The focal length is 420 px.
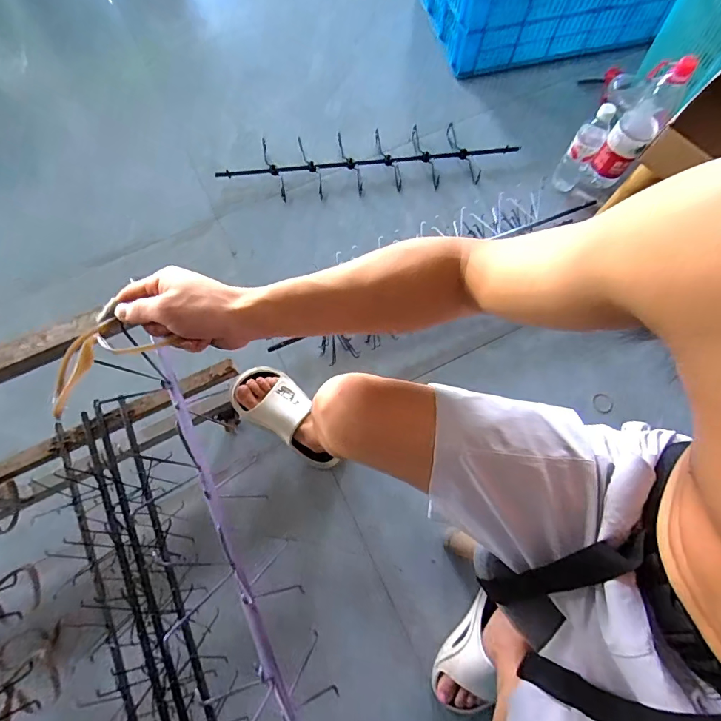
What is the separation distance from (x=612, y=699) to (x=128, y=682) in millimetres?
552

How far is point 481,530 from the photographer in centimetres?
45.4

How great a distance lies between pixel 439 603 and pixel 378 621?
0.112 m

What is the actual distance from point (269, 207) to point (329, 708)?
96.8cm

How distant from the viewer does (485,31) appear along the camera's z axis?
1.049 m

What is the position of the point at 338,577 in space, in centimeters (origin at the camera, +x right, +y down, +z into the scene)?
(-3.9, 39.1, 75.9)

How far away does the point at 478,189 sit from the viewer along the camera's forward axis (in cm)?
99.9

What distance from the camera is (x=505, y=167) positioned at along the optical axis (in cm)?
102.8

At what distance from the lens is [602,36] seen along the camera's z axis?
3.707 ft

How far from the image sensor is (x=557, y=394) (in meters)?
0.891

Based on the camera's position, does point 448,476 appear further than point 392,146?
No

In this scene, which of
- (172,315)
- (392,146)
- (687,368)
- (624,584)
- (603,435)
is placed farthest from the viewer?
(392,146)

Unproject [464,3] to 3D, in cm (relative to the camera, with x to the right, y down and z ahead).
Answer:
(24.7, -84.8, 99.8)

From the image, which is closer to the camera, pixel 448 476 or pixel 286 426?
pixel 448 476

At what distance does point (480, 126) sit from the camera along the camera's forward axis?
1042 millimetres

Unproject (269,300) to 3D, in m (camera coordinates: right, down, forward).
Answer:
(-0.076, -0.050, 0.351)

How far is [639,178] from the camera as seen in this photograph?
80.8cm

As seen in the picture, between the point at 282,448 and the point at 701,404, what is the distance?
70.2 cm

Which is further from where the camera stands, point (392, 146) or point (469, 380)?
point (392, 146)

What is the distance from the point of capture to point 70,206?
107.9 centimetres

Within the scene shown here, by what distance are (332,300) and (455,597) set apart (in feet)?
2.078

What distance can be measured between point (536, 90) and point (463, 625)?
1.276 meters

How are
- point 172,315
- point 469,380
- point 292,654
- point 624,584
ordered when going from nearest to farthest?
1. point 172,315
2. point 624,584
3. point 292,654
4. point 469,380
